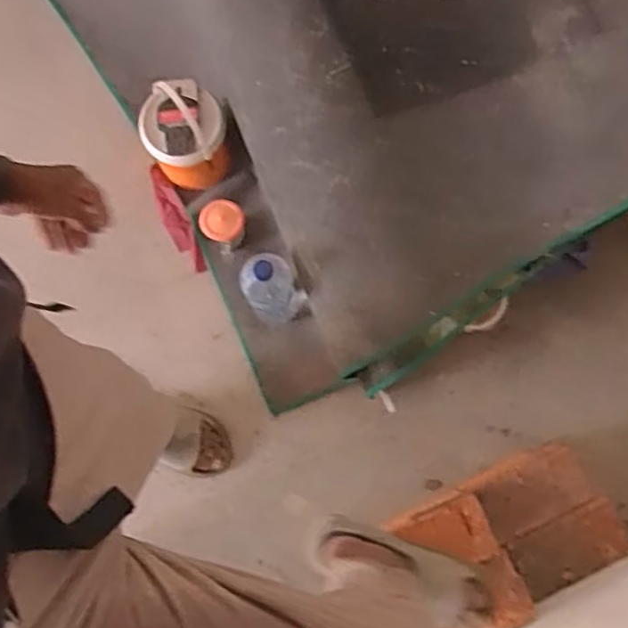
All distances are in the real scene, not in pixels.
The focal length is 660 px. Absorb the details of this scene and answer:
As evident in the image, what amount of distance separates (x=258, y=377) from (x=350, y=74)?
23.29 inches

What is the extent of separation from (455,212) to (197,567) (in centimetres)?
71.4

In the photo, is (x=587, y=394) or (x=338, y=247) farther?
(x=587, y=394)

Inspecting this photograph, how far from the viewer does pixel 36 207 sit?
25.81 inches

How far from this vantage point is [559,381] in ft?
3.982

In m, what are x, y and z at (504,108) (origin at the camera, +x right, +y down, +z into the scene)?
(0.303, -0.327, 1.049)

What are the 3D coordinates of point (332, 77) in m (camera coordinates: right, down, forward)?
(0.029, -0.372, 1.034)

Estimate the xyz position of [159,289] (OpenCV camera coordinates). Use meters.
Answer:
(-0.312, -0.051, 1.334)

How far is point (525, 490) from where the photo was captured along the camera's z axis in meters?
1.090

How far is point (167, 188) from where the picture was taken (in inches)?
53.08

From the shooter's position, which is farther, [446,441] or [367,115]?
[446,441]

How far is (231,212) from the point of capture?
4.022 ft

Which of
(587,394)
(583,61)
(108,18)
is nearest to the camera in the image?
(583,61)

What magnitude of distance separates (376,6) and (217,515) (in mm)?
915

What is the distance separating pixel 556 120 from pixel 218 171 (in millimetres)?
642

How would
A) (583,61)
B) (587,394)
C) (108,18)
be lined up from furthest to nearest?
(108,18) > (587,394) > (583,61)

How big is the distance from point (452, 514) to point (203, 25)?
944 millimetres

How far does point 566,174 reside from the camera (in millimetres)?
1045

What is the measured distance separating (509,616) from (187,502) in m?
0.586

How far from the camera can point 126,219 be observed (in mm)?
1335

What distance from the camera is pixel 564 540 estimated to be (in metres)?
1.075

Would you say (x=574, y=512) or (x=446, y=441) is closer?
(x=574, y=512)

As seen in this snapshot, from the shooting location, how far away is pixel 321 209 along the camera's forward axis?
107.0 cm
